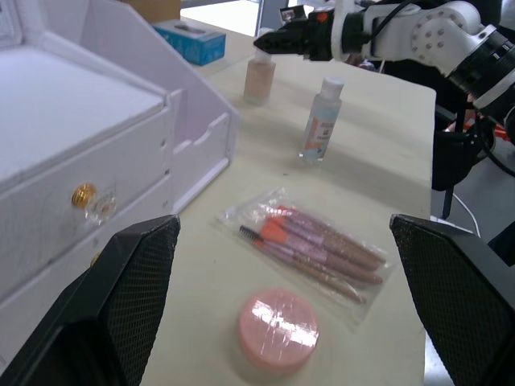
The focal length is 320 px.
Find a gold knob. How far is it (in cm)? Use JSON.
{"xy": [84, 193], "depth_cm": 17.0}
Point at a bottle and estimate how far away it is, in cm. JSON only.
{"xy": [326, 106], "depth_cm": 35.3}
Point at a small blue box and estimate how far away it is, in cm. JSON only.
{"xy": [201, 46], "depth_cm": 57.7}
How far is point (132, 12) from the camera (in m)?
0.317
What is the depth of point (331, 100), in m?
0.348
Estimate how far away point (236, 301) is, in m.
0.239
